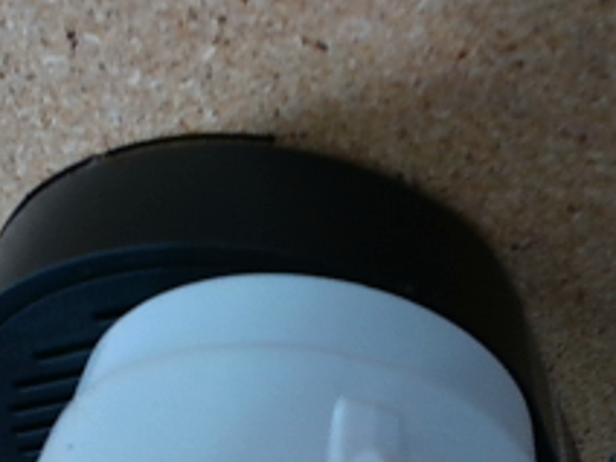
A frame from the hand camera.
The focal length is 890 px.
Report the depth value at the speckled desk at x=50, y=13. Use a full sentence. The estimated depth of the speckled desk at x=50, y=13 from the camera is 14.8 cm.
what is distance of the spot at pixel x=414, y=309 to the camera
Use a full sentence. In this image, the depth of the spot at pixel x=414, y=309 is roughly 14.0 cm.
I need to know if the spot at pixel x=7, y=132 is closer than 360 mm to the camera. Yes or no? Yes.
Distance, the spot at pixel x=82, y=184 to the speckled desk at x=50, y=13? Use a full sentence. In the real scene, the spot at pixel x=82, y=184 and the speckled desk at x=50, y=13 are separated by 3.1 cm, point to point.
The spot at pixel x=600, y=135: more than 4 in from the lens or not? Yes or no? Yes.
